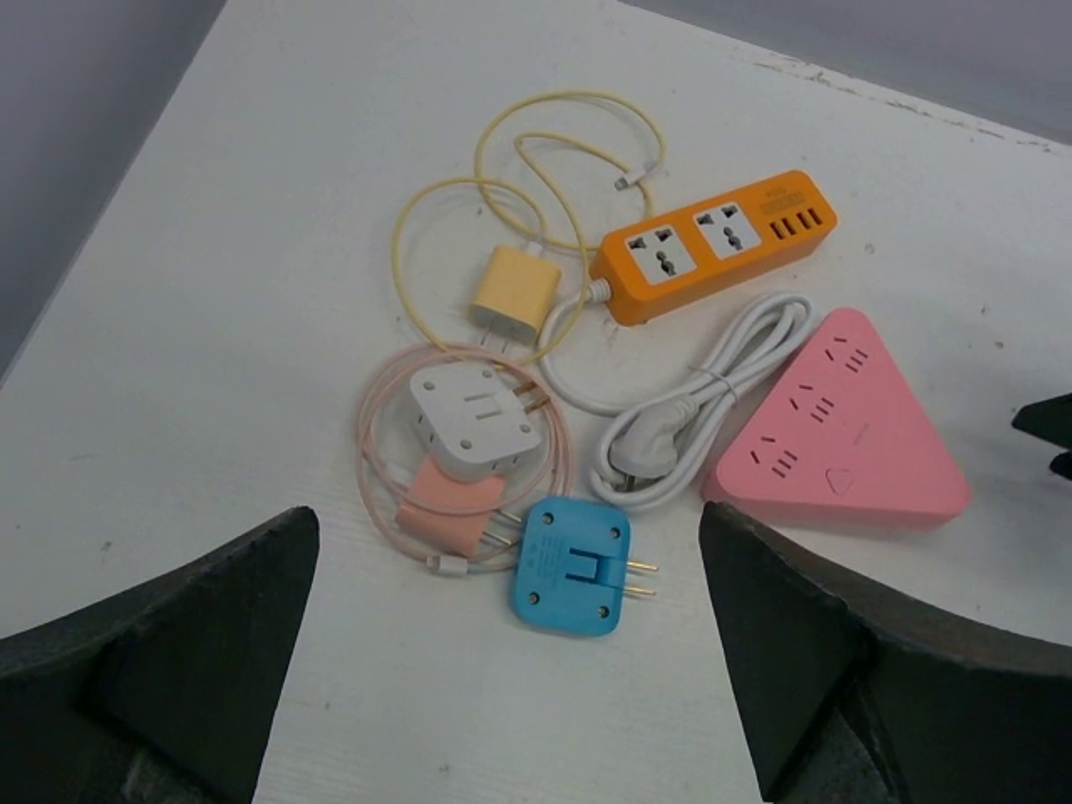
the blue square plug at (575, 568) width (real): 56 mm
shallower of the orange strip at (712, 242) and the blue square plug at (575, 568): the blue square plug
